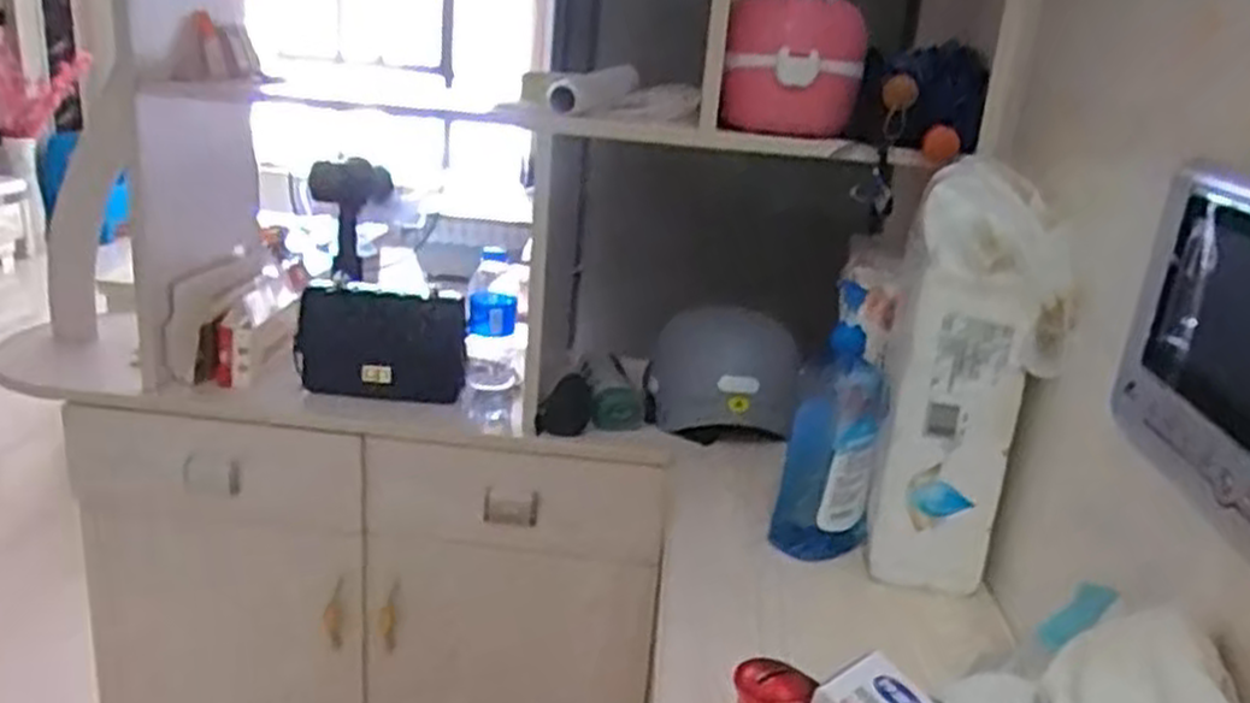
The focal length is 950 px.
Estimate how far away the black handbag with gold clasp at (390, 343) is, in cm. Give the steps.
Edges: (293, 338), (467, 354)
Physical size ≈ 23.7 cm
Size in pixels = √((467 − 293)² + (354 − 338)²) = 175 px
Distance = focal length × physical size / size in pixels = 950 × 23.7 / 175 = 128.7 cm
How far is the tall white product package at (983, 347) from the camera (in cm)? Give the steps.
Edges: (1008, 165), (930, 590)
Physical size ≈ 40.8 cm
Size in pixels = √((1008 − 930)² + (590 − 165)²) = 432 px
Distance = focal length × physical size / size in pixels = 950 × 40.8 / 432 = 89.7 cm
